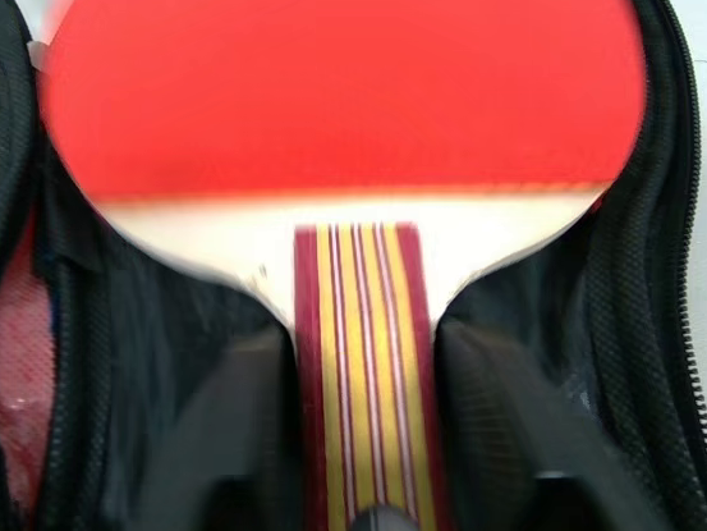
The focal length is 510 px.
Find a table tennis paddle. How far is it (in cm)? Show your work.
Pixel: (229, 117)
Edges: (74, 179), (614, 179)
Size in the image = 614 - 74 = 540 px
Actual size ≈ 11.6 cm
Distance = focal length * actual size / size in the image = 510 * 11.6 / 540 = 11.0 cm
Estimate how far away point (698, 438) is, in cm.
10.3
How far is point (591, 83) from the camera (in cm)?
11.4
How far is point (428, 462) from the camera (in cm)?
7.6
